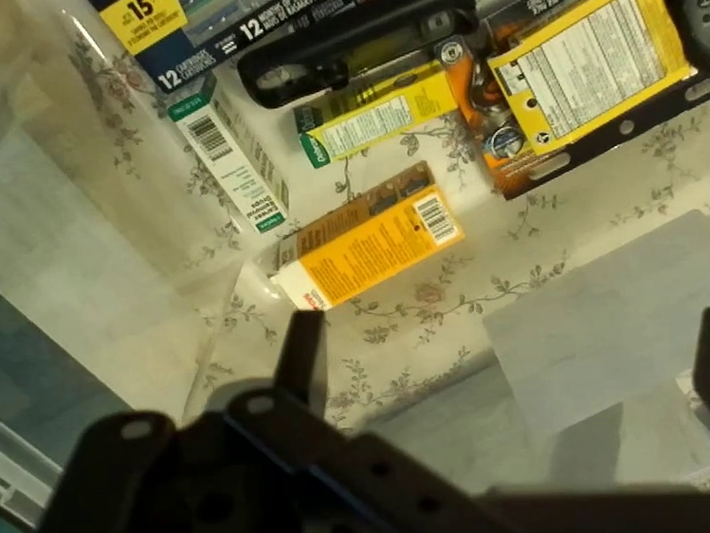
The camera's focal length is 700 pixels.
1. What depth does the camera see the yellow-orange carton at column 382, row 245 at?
49.9 cm.
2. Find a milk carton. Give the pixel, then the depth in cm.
No milk carton in view.
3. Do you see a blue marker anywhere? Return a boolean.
False
